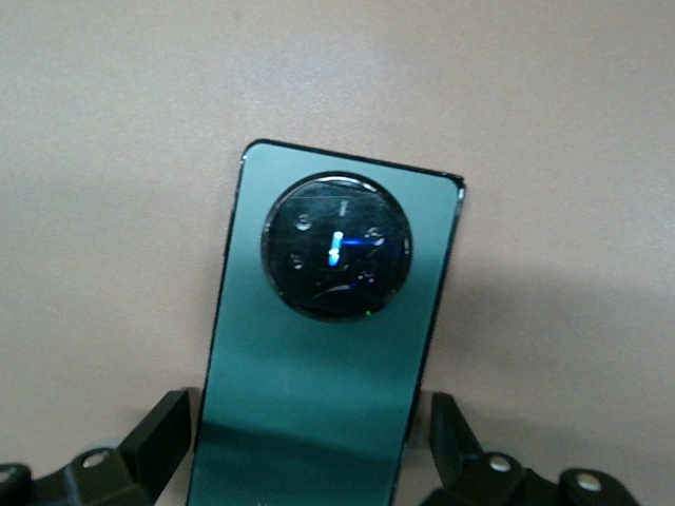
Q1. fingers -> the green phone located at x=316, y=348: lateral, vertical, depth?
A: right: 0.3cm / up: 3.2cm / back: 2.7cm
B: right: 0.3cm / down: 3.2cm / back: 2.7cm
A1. A: right: 0.3cm / up: 3.2cm / back: 2.7cm

